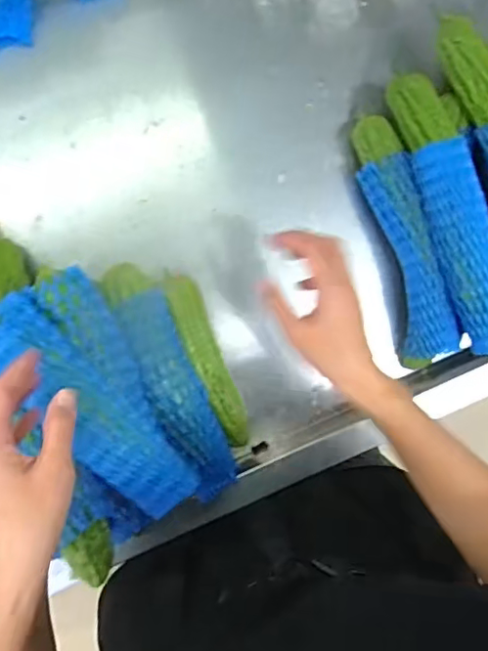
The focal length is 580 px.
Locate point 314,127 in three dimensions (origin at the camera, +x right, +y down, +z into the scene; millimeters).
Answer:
(83, -233, 689)

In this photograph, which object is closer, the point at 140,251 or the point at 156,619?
the point at 156,619

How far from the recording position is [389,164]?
25.55 inches

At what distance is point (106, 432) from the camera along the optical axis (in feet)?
1.544

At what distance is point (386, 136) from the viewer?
651 mm

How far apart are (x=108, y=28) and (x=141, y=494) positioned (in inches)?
21.06

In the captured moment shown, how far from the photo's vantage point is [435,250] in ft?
2.098

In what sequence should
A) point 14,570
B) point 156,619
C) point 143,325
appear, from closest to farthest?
point 14,570 → point 156,619 → point 143,325

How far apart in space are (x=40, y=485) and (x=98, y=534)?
5.53 inches

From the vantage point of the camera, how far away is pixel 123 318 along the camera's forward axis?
1.833ft

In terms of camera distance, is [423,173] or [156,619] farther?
[423,173]

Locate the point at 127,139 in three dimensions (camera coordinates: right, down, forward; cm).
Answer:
(-13.3, -21.2, 66.5)

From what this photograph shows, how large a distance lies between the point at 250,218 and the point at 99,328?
9.88 inches

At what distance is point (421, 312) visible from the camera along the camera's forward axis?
0.666 m

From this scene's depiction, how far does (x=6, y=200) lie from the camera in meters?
0.648

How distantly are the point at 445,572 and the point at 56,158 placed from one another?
562mm

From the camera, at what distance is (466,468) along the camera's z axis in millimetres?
417

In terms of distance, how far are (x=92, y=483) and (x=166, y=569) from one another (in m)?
0.134

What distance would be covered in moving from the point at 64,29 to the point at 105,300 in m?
0.342

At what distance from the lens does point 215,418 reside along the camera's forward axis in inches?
24.36

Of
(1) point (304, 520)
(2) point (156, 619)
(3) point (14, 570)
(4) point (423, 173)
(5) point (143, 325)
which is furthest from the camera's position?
(4) point (423, 173)

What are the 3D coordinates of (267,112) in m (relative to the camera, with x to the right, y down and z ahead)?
(0.027, -0.246, 0.678)

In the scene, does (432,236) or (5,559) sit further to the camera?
(432,236)
